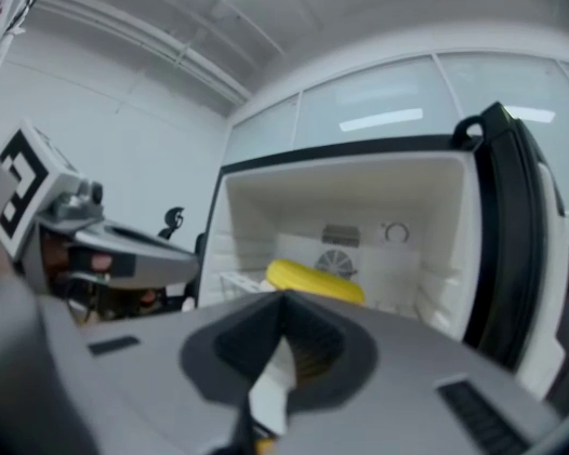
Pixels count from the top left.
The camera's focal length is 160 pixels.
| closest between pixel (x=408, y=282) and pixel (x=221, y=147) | Pixel (x=408, y=282) |
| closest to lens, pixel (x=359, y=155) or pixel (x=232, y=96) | Pixel (x=359, y=155) |
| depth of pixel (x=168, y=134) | 141.2 centimetres |
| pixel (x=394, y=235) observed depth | 29.3 centimetres |
